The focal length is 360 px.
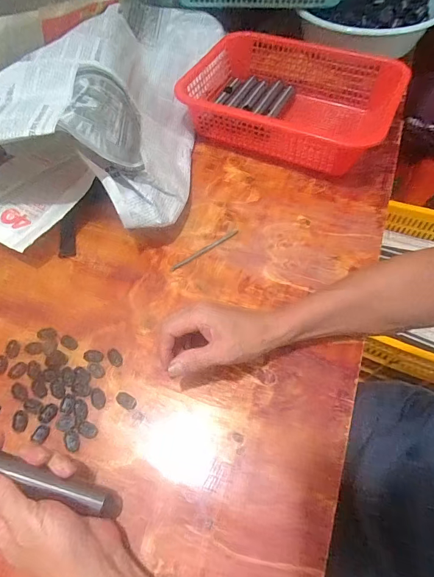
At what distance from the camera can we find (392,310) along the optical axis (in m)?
0.40

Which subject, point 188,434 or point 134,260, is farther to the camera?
point 134,260

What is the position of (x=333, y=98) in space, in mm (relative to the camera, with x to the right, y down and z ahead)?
(215, -356, 642)

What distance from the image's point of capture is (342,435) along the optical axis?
0.39 m

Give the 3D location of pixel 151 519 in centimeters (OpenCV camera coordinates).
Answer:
(-6.3, 21.4, 35.6)

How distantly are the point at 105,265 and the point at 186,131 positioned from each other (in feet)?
0.93

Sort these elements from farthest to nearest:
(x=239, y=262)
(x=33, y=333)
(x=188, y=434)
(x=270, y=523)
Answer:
(x=239, y=262) > (x=33, y=333) > (x=188, y=434) > (x=270, y=523)

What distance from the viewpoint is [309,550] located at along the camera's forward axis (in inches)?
13.50

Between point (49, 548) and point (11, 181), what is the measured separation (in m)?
0.46

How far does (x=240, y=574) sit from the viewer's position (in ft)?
1.10

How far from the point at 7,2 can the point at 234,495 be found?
27.31 inches

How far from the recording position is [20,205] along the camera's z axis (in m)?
0.49

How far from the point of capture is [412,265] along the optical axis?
407mm

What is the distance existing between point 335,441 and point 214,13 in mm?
755

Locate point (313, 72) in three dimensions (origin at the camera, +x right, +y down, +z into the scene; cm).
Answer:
(17.6, -40.1, 63.0)

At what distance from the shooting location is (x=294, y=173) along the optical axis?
58.1 cm

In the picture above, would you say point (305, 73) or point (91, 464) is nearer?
point (91, 464)

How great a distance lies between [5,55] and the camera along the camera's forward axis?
1.566 ft

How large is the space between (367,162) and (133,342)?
46.4 cm

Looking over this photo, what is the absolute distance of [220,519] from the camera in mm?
354

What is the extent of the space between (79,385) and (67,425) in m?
0.04

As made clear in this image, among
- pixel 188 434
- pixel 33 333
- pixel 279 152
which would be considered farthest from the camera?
pixel 279 152

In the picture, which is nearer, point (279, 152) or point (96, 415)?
point (96, 415)
